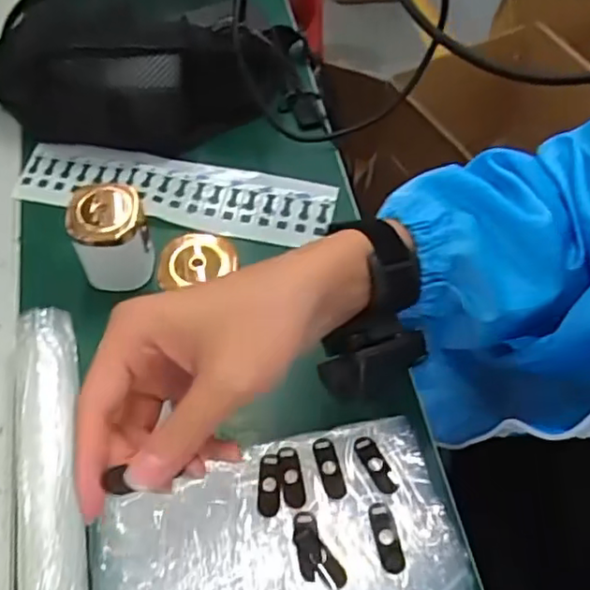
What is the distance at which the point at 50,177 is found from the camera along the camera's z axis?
55.4 centimetres

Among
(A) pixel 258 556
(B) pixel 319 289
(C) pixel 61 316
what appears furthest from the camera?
(C) pixel 61 316

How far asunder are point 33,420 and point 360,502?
0.720 feet

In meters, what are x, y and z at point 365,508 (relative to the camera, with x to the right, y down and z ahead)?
(0.043, 0.133, 0.378)

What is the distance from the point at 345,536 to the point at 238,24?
42.3cm

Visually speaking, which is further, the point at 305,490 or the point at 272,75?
the point at 272,75

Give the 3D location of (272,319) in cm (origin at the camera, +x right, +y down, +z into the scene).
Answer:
(-1.1, 1.2, 29.3)

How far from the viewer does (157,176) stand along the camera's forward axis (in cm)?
56.1

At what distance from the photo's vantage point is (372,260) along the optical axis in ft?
1.067

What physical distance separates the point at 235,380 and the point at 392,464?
16.5 cm

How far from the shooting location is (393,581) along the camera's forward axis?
357mm

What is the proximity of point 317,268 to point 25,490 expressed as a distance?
9.47 inches

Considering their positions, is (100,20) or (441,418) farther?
(100,20)

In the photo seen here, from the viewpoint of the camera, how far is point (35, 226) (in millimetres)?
526

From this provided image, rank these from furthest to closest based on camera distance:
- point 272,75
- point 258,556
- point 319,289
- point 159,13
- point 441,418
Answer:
point 159,13, point 272,75, point 441,418, point 258,556, point 319,289

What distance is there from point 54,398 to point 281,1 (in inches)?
27.25

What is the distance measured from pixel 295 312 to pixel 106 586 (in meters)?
0.210

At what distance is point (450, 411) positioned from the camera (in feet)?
1.706

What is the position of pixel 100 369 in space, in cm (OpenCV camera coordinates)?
(-9.1, 3.5, 27.2)

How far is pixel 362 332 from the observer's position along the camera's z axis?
344 millimetres

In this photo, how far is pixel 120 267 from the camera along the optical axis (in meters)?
0.487

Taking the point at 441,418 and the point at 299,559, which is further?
the point at 441,418

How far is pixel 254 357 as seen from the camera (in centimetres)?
28.7
